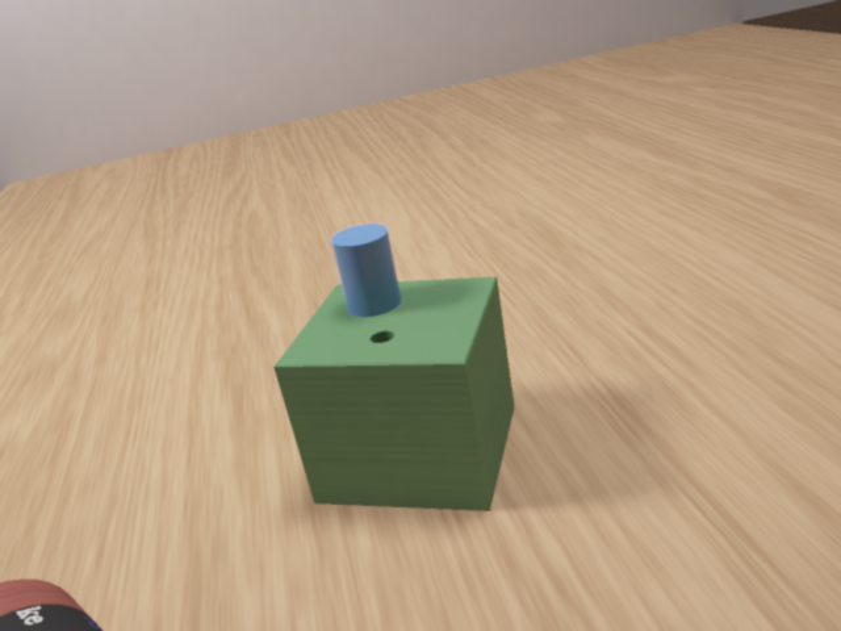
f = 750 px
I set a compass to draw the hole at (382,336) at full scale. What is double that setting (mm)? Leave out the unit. 8
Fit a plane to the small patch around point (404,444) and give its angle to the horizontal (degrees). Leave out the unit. 90
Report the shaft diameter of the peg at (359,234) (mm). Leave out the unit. 20
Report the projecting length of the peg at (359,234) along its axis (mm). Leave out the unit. 28
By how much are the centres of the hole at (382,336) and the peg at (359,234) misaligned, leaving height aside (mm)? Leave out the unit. 27
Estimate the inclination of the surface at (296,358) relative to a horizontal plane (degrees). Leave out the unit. 1
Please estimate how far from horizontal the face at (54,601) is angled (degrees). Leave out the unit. 48
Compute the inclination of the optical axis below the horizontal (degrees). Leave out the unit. 26
